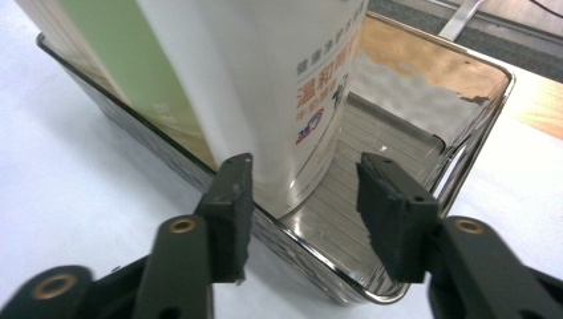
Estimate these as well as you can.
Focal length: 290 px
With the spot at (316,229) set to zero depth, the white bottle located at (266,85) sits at -10.4 cm.
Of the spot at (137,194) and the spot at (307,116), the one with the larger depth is the spot at (137,194).
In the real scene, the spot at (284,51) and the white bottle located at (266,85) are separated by 1.2 cm, point to point.
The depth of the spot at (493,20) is 125.8 cm.
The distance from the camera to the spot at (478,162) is 21.8 cm.
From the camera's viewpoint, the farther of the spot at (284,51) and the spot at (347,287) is the spot at (347,287).
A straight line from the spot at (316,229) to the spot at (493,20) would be 154.4 cm long.
